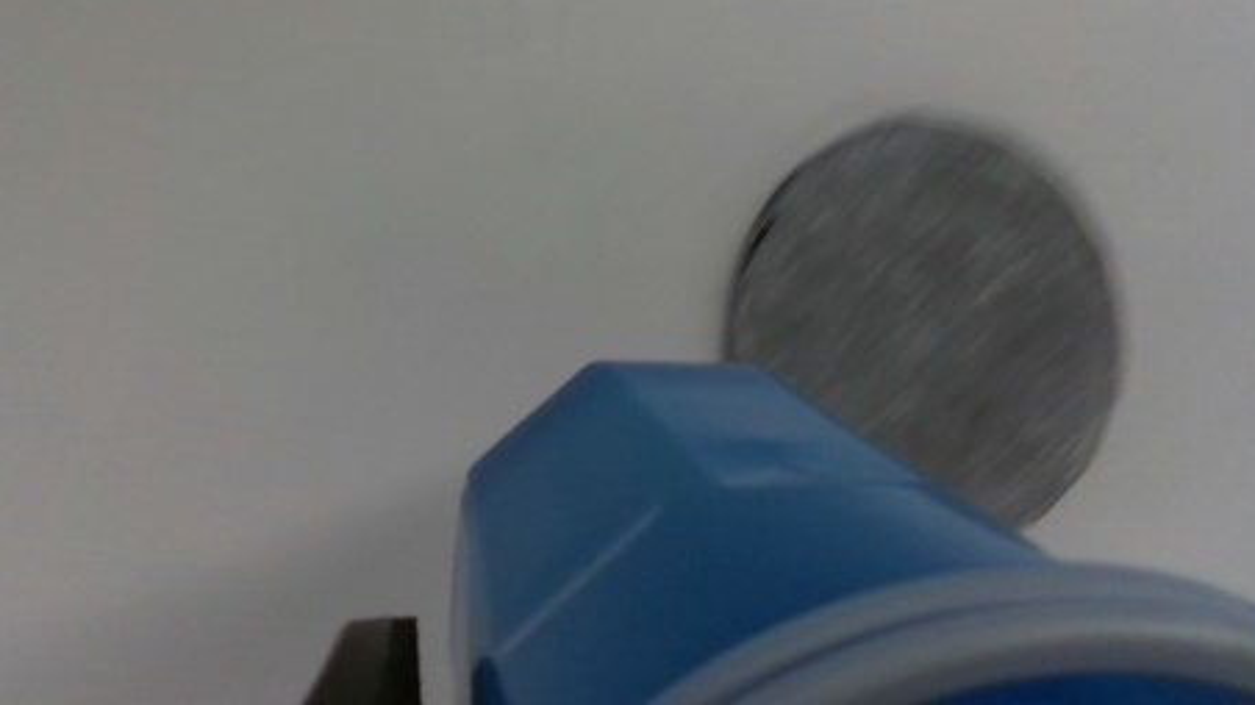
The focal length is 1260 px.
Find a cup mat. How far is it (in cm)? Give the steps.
Pixel: (934, 295)
Opposite edges: (774, 192), (1114, 398)
Size in pixels = √((1114 - 774)² + (398 - 192)²) = 398 px
Physical size ≈ 9.0 cm
Distance = focal length · physical size / size in pixels = 1260 · 9.0 / 398 = 28.5 cm
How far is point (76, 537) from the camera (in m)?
0.235
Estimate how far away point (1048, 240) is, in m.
0.272
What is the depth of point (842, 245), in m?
0.264
